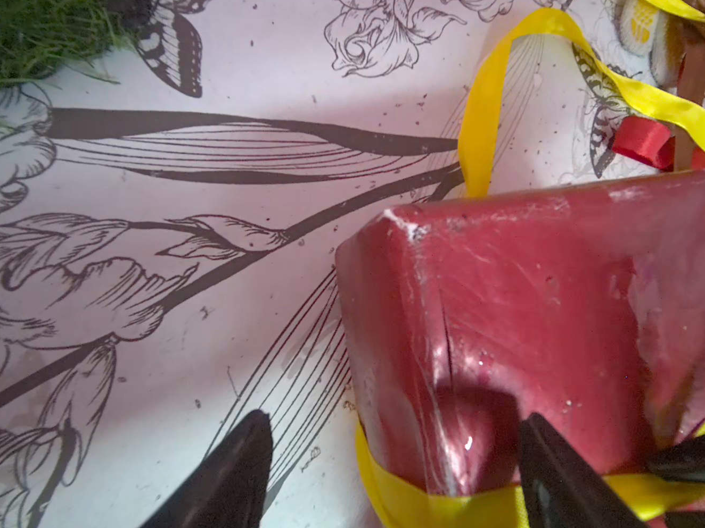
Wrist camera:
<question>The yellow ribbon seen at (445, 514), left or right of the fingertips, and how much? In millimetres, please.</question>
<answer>right 11mm</answer>
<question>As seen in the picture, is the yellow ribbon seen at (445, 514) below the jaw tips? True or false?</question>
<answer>true</answer>
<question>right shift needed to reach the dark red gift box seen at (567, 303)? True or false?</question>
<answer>true</answer>
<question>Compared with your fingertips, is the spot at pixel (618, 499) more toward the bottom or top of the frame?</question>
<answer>bottom</answer>
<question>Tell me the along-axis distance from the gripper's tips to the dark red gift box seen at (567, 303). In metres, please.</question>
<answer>0.019m</answer>
